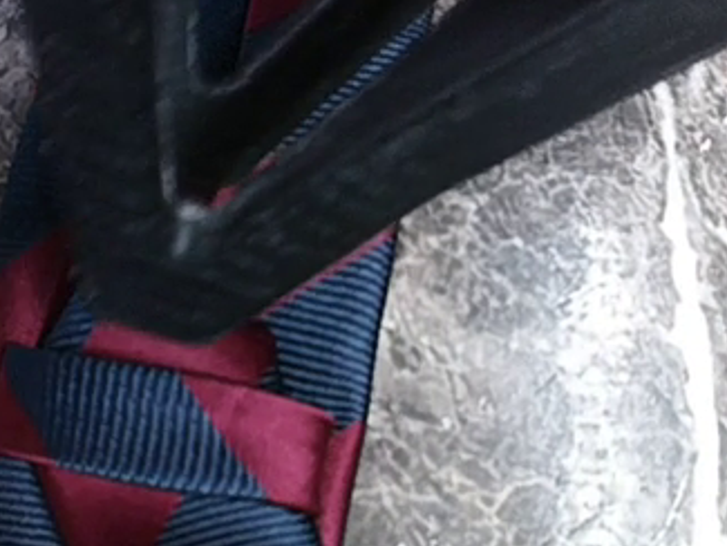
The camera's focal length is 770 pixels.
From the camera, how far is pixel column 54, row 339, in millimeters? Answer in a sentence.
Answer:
The estimated depth of pixel column 54, row 339 from the camera is 99 mm.
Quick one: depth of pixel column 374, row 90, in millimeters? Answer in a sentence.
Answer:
The estimated depth of pixel column 374, row 90 from the camera is 62 mm.
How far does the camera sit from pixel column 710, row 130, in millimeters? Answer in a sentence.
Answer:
Pixel column 710, row 130 sits 128 mm from the camera.
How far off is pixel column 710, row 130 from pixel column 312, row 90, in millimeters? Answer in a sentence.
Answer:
distance from pixel column 312, row 90 to pixel column 710, row 130 is roughly 83 mm
